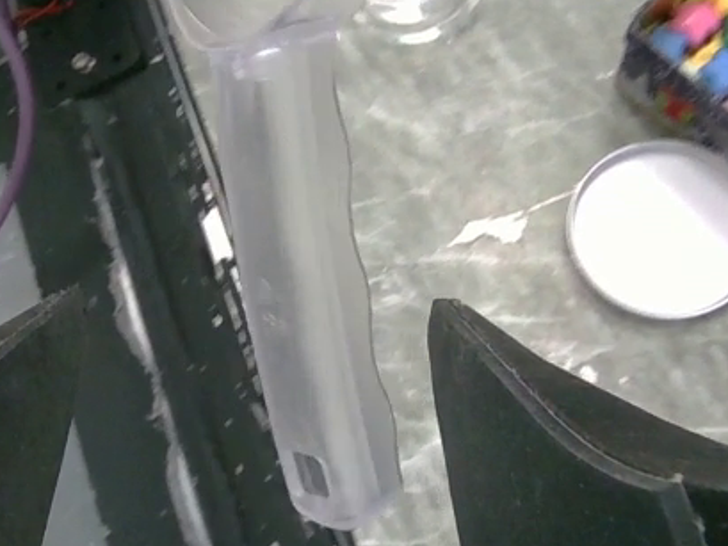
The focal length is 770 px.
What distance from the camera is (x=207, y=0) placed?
177 mm

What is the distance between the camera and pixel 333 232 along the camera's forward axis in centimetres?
17.1

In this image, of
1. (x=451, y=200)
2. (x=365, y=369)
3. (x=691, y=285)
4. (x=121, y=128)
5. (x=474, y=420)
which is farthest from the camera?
(x=121, y=128)

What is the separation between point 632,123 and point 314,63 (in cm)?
27.8

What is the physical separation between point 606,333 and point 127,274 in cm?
25.4

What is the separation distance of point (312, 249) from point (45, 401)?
65 mm

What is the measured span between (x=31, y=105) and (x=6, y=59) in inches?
2.05

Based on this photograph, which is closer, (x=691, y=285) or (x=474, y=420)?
(x=474, y=420)

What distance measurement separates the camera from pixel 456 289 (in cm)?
40.0

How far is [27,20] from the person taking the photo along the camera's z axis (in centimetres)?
46.3

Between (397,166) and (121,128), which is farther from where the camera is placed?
(121,128)

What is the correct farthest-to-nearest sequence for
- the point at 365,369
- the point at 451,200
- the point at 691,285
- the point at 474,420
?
the point at 451,200
the point at 691,285
the point at 365,369
the point at 474,420

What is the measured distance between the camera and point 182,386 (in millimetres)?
413

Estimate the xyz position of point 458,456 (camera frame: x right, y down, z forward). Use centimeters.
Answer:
(1.4, 2.9, 12.7)

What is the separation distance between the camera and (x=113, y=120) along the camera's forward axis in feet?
1.477

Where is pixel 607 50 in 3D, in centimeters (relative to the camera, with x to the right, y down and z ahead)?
(12.6, -11.6, 40.8)

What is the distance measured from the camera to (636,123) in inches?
15.70

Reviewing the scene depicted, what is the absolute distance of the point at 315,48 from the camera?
0.164m

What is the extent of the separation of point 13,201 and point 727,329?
1.275 ft

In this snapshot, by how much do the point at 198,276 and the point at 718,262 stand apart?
0.854ft

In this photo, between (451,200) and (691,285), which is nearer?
(691,285)

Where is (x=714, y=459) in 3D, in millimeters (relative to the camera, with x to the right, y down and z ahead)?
(33, 18, 79)

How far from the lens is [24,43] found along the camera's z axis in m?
0.466
